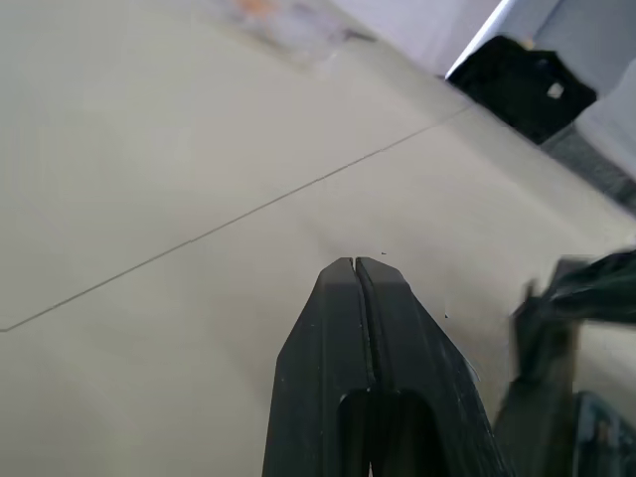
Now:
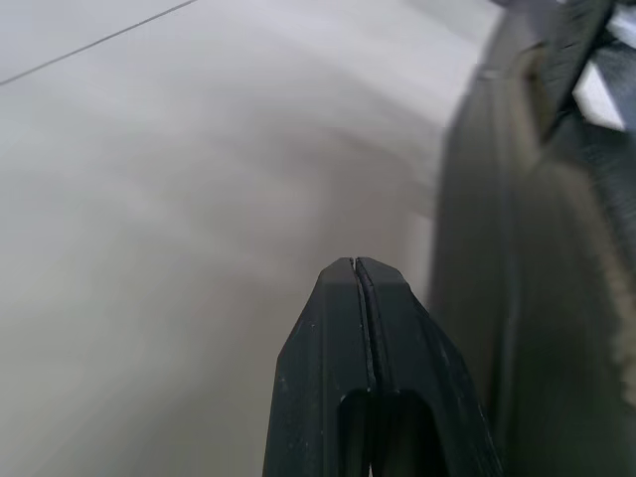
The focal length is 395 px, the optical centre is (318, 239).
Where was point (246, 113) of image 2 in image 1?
hidden
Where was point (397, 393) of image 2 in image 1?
on the gripper
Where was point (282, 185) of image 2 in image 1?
hidden
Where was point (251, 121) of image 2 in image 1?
hidden
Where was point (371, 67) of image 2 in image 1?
[477, 242]
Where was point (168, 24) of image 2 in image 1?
[326, 183]
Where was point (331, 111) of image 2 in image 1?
[440, 282]
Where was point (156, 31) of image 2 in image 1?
[317, 188]
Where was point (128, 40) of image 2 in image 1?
[297, 194]
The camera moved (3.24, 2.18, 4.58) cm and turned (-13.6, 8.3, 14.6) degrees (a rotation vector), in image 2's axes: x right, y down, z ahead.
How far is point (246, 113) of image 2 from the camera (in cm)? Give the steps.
Match in image 1: hidden, so can't triangulate
Estimated depth ≈ 19.6 cm
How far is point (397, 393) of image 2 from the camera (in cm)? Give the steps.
Match in image 1: it moves with the camera, so can't triangulate
Estimated depth ≈ 5.8 cm
